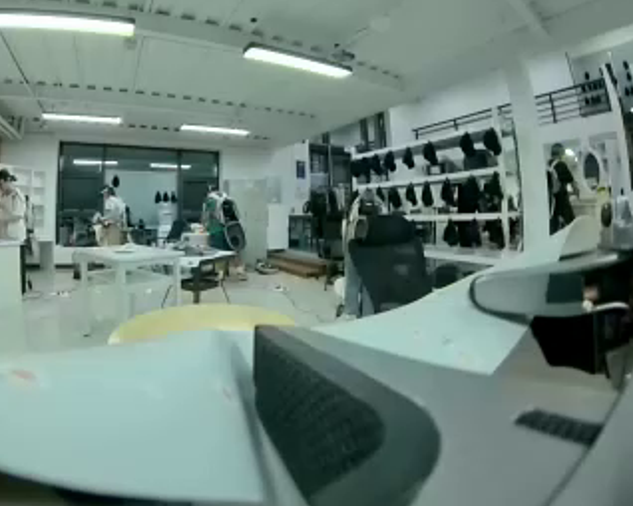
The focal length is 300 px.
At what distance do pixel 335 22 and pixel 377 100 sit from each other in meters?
2.20

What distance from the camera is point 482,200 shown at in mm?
2881

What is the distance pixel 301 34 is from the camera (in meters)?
2.49

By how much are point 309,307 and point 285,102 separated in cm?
313.9

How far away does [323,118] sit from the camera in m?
5.14

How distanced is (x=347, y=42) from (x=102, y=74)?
118.27 inches

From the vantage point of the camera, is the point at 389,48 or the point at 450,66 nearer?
the point at 389,48

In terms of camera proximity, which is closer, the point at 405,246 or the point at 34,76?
the point at 405,246

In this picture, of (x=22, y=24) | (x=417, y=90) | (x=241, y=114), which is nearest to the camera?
(x=22, y=24)

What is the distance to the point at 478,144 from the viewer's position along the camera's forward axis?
112.33 inches

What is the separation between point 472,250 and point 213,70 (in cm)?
351.9

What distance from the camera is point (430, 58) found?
3.14m

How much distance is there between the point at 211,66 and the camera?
2.93 metres

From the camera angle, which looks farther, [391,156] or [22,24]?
[391,156]

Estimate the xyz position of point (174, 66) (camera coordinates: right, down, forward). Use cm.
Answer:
(-161.0, -218.5, 278.2)

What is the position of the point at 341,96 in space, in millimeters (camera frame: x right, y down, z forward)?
(474, -2352, 4248)

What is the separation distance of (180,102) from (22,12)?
9.521 feet

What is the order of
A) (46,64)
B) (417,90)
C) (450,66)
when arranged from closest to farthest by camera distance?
(46,64), (450,66), (417,90)

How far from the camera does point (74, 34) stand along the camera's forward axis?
1.73m

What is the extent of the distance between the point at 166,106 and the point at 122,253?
9.482ft

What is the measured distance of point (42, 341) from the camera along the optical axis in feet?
6.14

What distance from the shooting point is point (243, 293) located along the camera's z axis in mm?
3850

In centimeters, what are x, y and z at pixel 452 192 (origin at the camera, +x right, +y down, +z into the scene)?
(142.0, -57.3, 306.4)
